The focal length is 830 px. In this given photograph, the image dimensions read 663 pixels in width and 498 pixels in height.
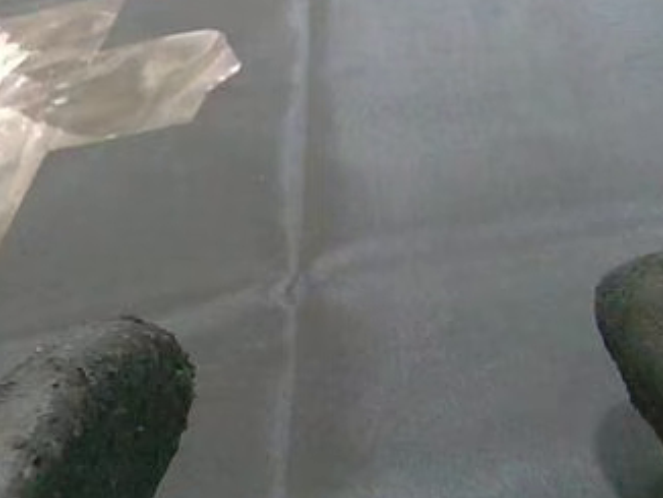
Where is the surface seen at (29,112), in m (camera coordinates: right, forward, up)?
(-0.099, 0.279, 0.045)

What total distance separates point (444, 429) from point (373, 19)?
15.2 cm

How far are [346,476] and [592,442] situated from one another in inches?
1.64

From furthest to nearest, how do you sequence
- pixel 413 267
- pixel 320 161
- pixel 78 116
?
1. pixel 78 116
2. pixel 320 161
3. pixel 413 267

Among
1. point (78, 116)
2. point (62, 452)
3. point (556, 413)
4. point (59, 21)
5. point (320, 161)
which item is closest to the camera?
point (62, 452)

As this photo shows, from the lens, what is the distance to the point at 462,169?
0.193 metres

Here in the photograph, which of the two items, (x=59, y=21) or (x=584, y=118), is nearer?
(x=584, y=118)

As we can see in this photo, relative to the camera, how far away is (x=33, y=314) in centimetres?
20.3

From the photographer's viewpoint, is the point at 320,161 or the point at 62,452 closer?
the point at 62,452

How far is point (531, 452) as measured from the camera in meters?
0.136

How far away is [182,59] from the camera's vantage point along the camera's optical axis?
0.275 meters

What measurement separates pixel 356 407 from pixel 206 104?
127mm

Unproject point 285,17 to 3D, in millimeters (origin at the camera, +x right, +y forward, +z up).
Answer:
(-15, 275, 76)

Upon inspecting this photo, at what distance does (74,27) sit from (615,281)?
0.272 meters

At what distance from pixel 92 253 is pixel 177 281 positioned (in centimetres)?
3.1

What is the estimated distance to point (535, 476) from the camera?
132 millimetres

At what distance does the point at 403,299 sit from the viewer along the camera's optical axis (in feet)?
0.554

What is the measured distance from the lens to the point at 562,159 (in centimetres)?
18.6

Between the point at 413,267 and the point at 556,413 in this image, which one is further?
the point at 413,267

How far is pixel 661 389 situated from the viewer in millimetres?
84

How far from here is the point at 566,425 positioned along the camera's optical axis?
13.7 cm

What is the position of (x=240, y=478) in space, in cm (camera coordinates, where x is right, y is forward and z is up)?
(-1.6, 14.9, -4.1)

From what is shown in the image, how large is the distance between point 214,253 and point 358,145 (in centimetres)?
4.6
